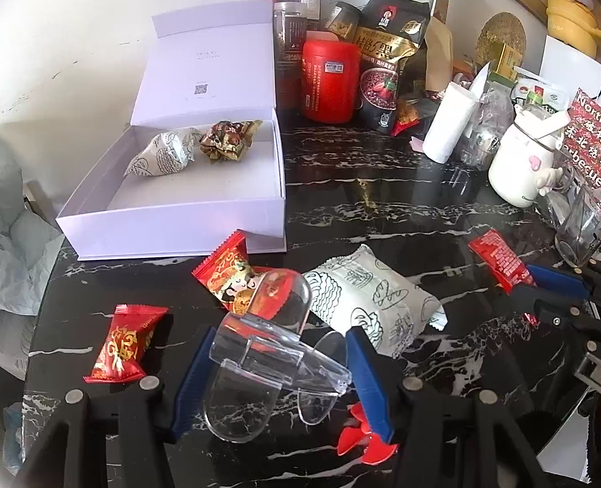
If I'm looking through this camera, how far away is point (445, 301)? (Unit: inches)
Estimated at 9 in.
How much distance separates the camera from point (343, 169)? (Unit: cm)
Approximately 35 cm.
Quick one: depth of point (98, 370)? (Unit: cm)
14 cm from the camera.
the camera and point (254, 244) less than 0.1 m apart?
no
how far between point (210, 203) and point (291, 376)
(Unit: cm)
They're about 14 cm apart.
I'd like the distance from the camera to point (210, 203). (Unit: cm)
About 20 cm from the camera.
